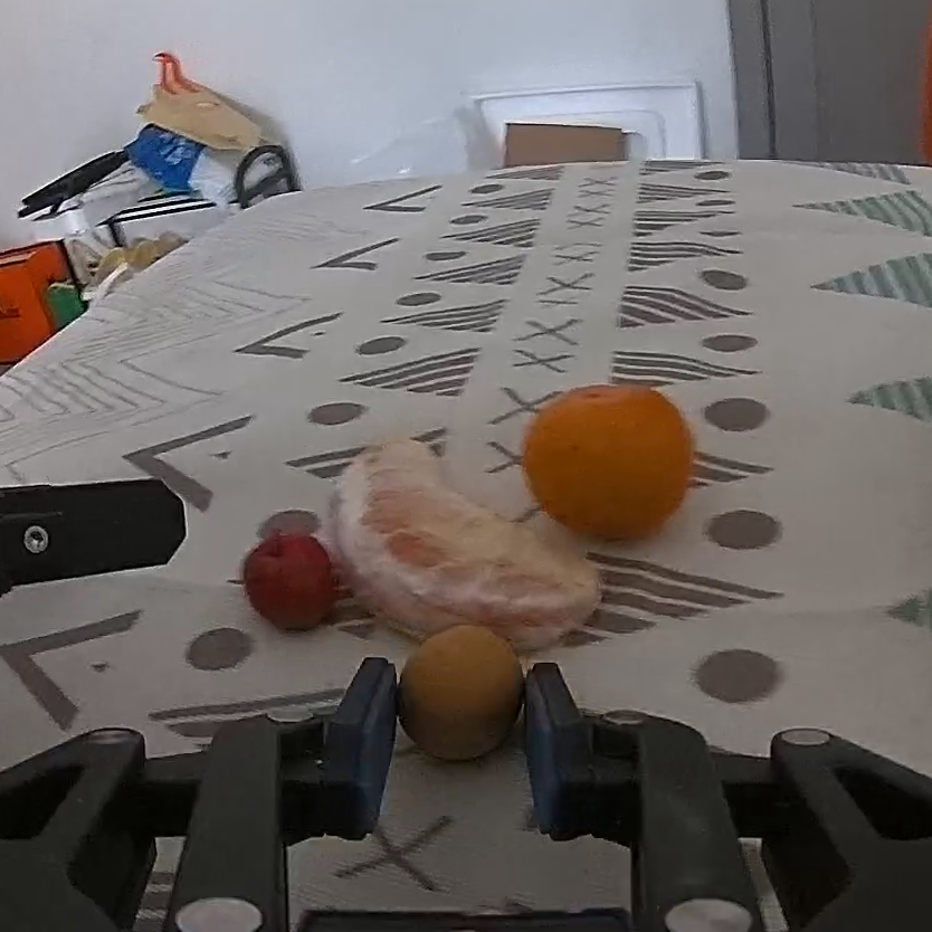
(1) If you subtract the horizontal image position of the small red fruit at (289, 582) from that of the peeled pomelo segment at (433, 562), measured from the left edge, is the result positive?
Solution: yes
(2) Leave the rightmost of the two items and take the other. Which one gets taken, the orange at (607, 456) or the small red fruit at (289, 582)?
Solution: the small red fruit
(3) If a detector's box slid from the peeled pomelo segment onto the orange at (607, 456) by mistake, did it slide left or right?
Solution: right
